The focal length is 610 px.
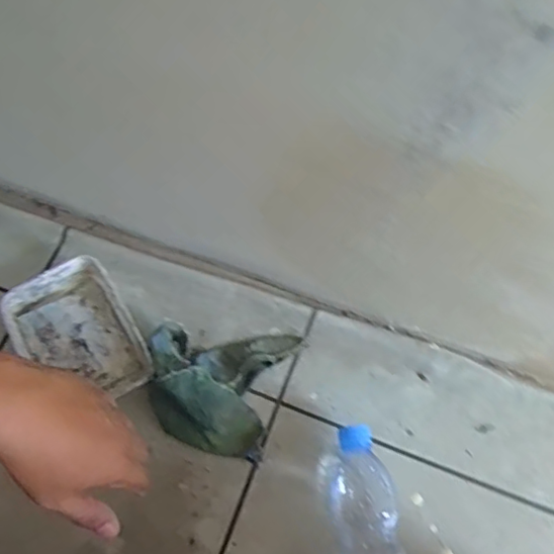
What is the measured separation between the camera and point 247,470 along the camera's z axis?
638mm

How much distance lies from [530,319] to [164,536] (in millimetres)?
417

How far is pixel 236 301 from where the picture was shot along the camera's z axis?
2.336ft

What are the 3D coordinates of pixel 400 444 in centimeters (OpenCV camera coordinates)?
(13.1, 17.7, 64.7)

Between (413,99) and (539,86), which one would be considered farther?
(413,99)

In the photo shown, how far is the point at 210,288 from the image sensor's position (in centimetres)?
72.3

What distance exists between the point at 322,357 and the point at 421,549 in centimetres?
21.6

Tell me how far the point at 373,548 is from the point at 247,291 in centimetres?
30.8

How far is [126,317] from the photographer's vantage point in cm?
68.8

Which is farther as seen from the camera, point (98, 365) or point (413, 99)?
point (98, 365)

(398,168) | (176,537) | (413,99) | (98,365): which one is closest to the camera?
(413,99)

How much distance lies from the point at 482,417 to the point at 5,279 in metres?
0.593

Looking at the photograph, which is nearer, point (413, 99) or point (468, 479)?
point (413, 99)

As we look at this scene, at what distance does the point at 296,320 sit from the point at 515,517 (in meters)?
0.300

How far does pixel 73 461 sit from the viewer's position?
1.229ft

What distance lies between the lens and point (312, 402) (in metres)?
0.668

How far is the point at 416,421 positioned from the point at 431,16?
1.461 feet

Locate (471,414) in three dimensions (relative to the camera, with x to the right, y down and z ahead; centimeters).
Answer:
(20.8, 14.8, 65.6)

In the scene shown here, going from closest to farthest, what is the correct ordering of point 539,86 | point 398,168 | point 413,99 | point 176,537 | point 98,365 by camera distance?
point 539,86
point 413,99
point 398,168
point 176,537
point 98,365

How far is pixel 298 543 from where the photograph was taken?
0.605 metres

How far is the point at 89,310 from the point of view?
0.714 m

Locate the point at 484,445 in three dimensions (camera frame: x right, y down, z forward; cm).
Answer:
(21.8, 17.7, 64.4)

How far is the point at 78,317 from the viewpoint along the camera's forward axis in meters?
0.711
